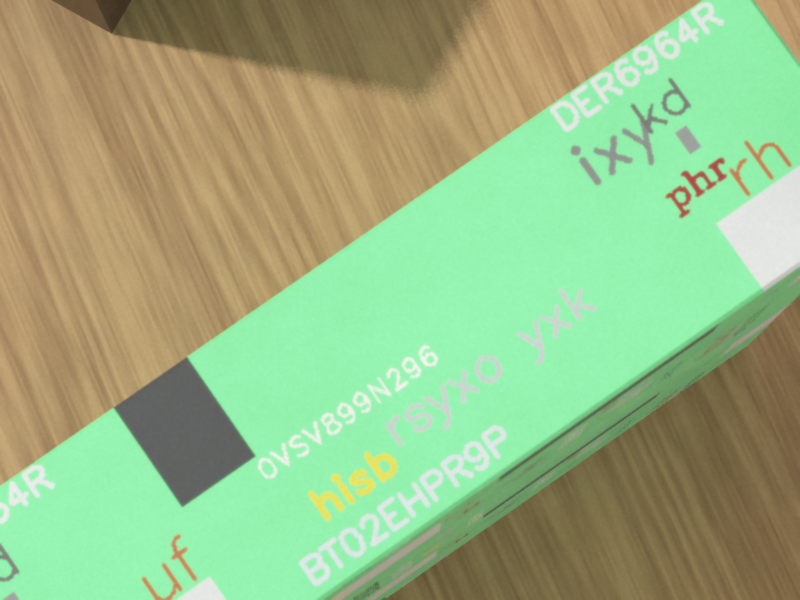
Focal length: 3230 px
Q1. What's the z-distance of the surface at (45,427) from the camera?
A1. 90.4 centimetres

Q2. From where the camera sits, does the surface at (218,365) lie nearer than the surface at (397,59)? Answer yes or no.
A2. Yes

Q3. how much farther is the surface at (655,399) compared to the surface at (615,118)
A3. 18.8 centimetres

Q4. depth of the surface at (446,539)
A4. 76.2 centimetres

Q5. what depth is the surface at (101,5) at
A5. 88.1 centimetres

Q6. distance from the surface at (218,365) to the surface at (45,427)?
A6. 29.3 centimetres

